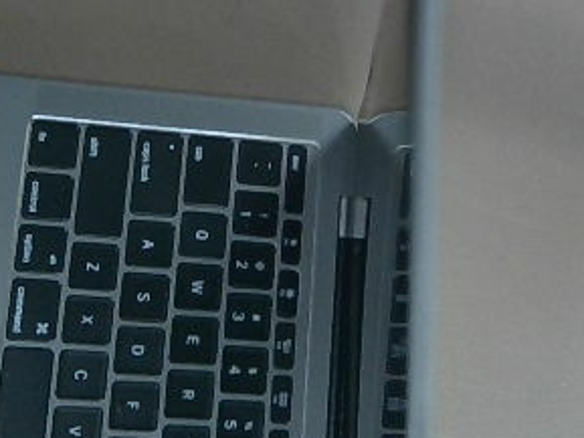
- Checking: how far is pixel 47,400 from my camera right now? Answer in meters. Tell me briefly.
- About 0.356 metres from the camera.
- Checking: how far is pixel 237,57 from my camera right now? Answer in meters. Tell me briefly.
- About 0.378 metres from the camera.
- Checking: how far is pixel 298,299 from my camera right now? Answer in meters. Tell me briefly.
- About 0.369 metres from the camera.
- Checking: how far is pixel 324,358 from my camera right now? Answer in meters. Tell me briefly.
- About 0.370 metres from the camera.
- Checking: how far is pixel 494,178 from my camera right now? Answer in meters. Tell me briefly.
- About 0.390 metres from the camera.
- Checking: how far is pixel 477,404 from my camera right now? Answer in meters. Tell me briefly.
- About 0.384 metres from the camera.
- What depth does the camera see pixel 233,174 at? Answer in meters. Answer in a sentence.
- It's roughly 0.369 metres from the lens.
